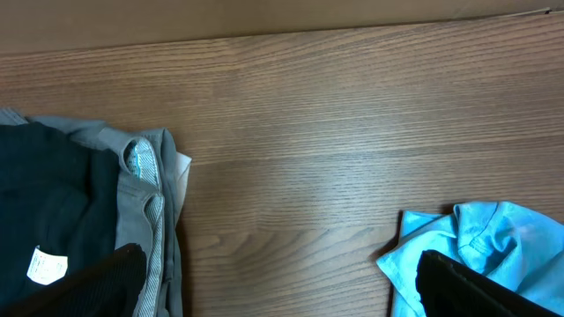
In the left-right direction, how far is the small white tag near 48,265 from the fingers?
Options: right by 207 mm | left by 207 mm
-> left by 207 mm
Please estimate the fingertips' distance from the blue cloth near 498,237.
Options: 329 mm | 504 mm | 215 mm
-> 329 mm
Along the approach vector, what's the offset from the TCP to the small white tag near 48,265?
Options: 1064 mm | 504 mm | 238 mm | 113 mm
-> 113 mm
